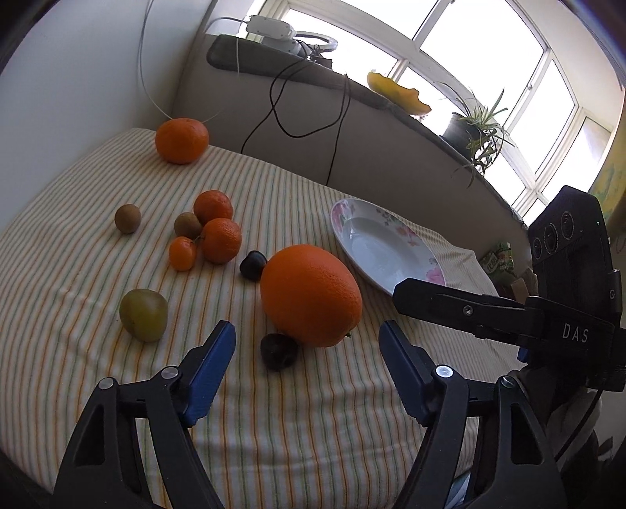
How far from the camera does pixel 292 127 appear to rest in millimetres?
474

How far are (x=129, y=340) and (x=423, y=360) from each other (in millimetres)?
159

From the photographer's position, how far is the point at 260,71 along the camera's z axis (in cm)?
37.5

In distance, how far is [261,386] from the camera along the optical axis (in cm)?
13.4

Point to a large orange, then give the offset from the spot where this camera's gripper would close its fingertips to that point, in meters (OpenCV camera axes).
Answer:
(311, 296), offset (0.002, -0.014, 0.007)

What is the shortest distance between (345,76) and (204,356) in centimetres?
54.8

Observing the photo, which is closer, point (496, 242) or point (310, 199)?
point (310, 199)

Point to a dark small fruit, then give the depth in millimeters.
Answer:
[279,351], 140 millimeters

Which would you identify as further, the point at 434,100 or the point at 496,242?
the point at 434,100

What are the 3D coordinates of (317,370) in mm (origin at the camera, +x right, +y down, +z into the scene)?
(6, 79, 159)

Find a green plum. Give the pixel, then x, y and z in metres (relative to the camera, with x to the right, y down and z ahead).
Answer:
(144, 314), at (-0.093, 0.031, 0.111)

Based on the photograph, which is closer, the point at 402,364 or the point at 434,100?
the point at 402,364

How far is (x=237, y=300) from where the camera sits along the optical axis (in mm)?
171

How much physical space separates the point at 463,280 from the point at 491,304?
0.37 metres

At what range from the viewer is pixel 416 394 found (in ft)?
0.21

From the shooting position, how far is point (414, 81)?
94.3cm

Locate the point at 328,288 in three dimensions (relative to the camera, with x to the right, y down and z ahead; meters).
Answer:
(0.012, 0.017, 0.140)

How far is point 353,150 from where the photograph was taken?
0.52 metres

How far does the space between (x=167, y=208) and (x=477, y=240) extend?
95.0 centimetres

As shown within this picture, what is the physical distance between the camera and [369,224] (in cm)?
32.0
